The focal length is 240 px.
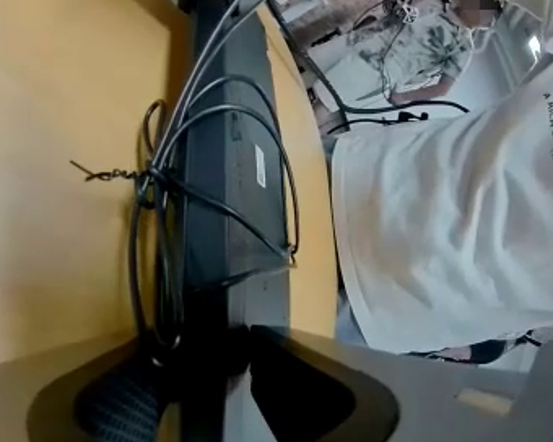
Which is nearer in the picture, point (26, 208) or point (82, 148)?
point (26, 208)

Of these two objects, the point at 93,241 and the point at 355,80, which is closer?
the point at 93,241

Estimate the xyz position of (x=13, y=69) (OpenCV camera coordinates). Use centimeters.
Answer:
(-11.7, -7.3, 6.0)

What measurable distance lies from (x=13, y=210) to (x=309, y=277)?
269mm

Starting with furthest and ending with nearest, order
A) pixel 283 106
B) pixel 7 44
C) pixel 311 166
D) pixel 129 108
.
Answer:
pixel 311 166
pixel 283 106
pixel 129 108
pixel 7 44

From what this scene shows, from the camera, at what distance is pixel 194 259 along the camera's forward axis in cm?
9.7

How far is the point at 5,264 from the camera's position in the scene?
5.7cm

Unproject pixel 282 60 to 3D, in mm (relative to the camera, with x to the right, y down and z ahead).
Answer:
(18, -225, 315)

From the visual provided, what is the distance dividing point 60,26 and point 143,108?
71 mm

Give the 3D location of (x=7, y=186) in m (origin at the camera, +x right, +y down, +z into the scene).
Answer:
(-0.106, -0.014, 0.060)

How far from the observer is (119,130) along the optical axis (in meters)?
0.112

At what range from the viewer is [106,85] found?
0.102m

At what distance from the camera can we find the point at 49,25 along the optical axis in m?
0.072

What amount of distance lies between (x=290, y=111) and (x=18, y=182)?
0.294m

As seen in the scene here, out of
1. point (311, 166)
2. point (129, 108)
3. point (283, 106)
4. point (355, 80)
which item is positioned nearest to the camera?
point (129, 108)

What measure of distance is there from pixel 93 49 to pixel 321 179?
30.9cm

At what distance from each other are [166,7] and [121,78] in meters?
0.101

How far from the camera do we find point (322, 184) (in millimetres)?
359

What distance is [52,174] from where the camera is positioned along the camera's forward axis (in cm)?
7.6

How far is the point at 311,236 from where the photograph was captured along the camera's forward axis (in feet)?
0.973

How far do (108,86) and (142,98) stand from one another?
0.025 meters

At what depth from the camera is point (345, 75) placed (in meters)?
1.505
